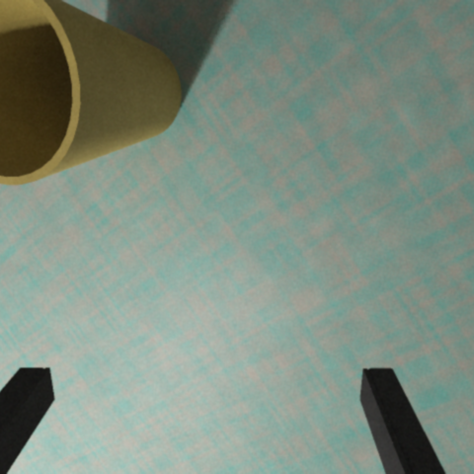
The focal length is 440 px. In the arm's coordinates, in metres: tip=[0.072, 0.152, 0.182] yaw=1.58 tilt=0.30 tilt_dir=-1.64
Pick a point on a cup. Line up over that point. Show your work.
Cup: pixel (33, 88)
Where the gripper would land: (305, 239)
Error right in the image ≈ -0.121 m
Error up in the image ≈ 0.075 m
Image right, in the arm's axes = (cos(yaw), sin(yaw)) = (cos(1.58), sin(1.58)) = (-0.009, 1.000)
Image up, in the arm's axes = (-sin(yaw), cos(yaw)) = (-1.000, -0.009)
Move = error right · image right + error up · image up = -0.121 · (-0.009, 1.000) + 0.075 · (-1.000, -0.009) = (-0.074, -0.122) m
Target = tip + move = (0.072, 0.152) + (-0.074, -0.122) = (-0.002, 0.030) m
Distance to move = √((-0.074)² + (-0.122)²) = 0.143 m
Lined up to begin with (within 0.02 m)? 0.143 ≥ 0.02, so no
